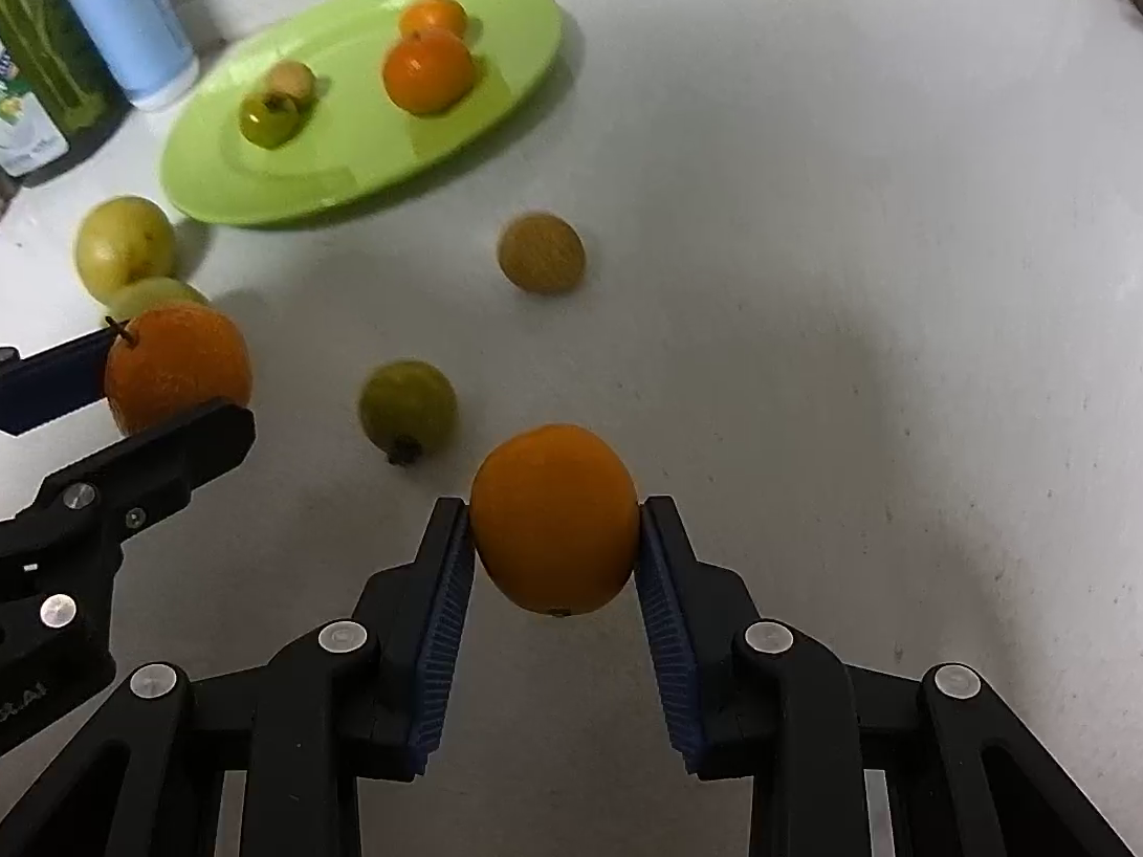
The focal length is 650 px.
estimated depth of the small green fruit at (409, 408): 17.2 centimetres
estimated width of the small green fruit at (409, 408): 2.9 centimetres
